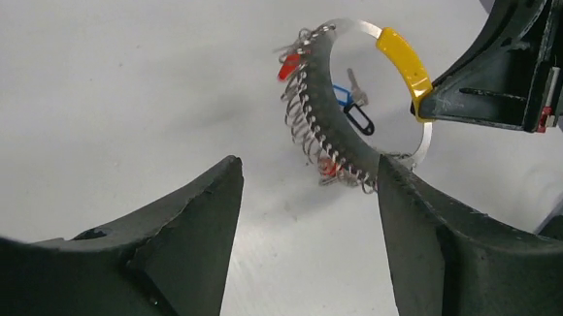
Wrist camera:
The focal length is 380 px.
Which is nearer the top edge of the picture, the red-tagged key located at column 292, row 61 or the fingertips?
The red-tagged key located at column 292, row 61 is closer to the top edge than the fingertips.
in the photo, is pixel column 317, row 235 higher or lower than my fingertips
Pixel column 317, row 235 is lower in the photo.
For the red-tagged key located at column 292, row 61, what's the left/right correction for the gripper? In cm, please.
Best guess: 1.4 centimeters left.
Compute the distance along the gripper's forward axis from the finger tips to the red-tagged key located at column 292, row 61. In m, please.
About 0.114 meters along the axis.
